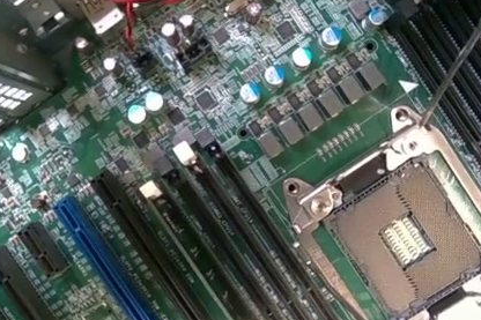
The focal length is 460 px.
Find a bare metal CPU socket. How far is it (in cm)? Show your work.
Position in the image: (400, 230)
Edge pixels: (371, 187), (446, 295)
Span in the image = sqrt((446 - 371)**2 + (295 - 187)**2) = 131 px
Physical span ~ 5.8 cm
Depth = focal length * physical span / span in the image = 460 * 5.8 / 131 = 20.4 cm
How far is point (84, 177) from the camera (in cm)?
20.8
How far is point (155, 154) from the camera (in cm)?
20.1
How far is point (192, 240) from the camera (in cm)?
20.4
